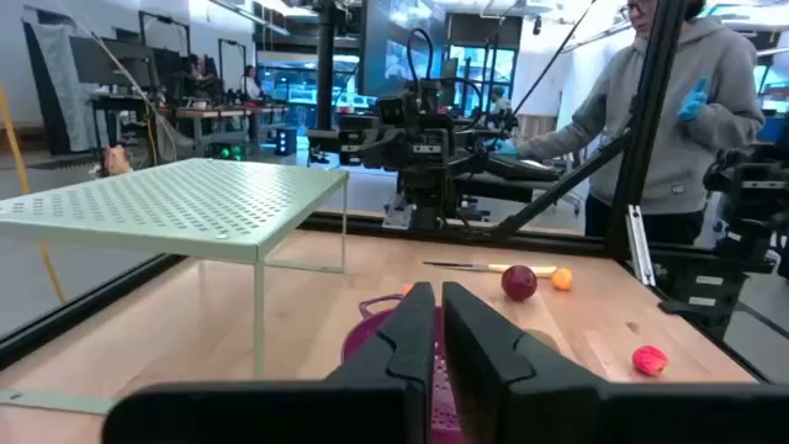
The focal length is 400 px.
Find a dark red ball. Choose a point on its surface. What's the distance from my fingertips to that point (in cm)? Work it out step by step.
Where the fingertips would meet: pixel (434, 295), depth ≈ 11.0 cm
Dark red ball: pixel (519, 279), depth ≈ 54.4 cm
Forward = object depth − fingertip depth = 54.4 − 11.0 = 43.4 cm
Right of the fingertips ≈ 15.6 cm
Down from the fingertips ≈ 5.4 cm
Straight-line distance = √(forward² + right² + down²) = √(43.4² + 15.6² + 5.4²) = 46.4 cm
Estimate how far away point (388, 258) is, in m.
0.67
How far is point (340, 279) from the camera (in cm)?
58.0
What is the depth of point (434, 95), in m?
0.66
